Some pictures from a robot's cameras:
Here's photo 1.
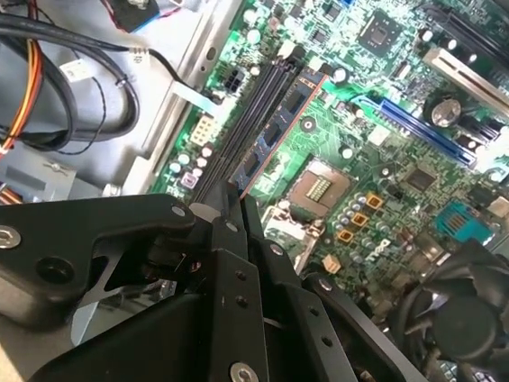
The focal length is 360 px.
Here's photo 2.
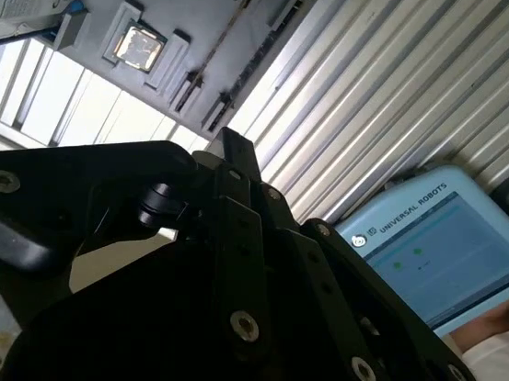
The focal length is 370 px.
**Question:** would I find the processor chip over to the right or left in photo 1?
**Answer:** Right

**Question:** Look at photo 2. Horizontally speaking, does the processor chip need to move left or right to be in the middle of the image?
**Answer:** Right

